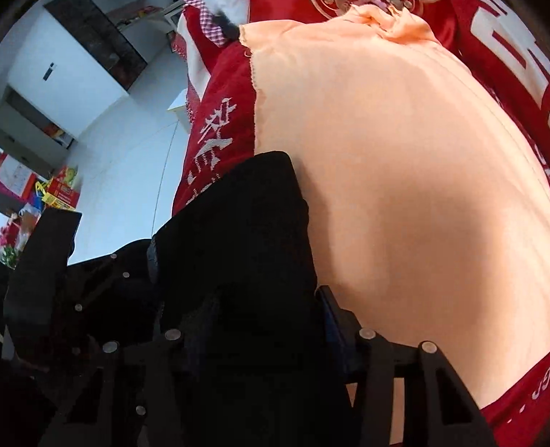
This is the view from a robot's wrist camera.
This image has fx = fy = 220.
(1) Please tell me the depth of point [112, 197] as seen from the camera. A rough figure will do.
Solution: Estimated at 112 centimeters.
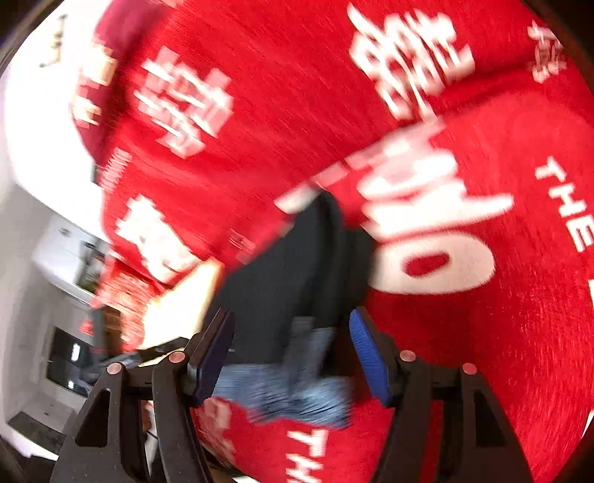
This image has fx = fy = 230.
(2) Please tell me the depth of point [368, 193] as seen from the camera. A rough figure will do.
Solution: Estimated at 28 centimeters.
